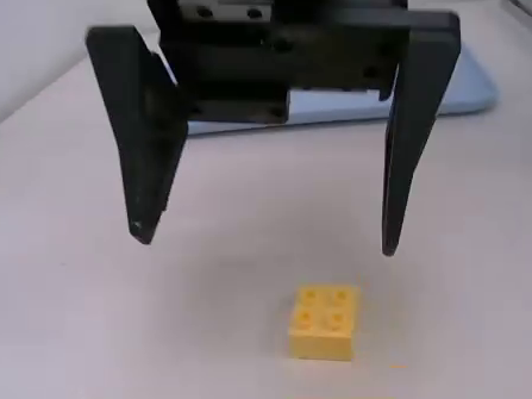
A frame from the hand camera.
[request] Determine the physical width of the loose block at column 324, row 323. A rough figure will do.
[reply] 3 cm.
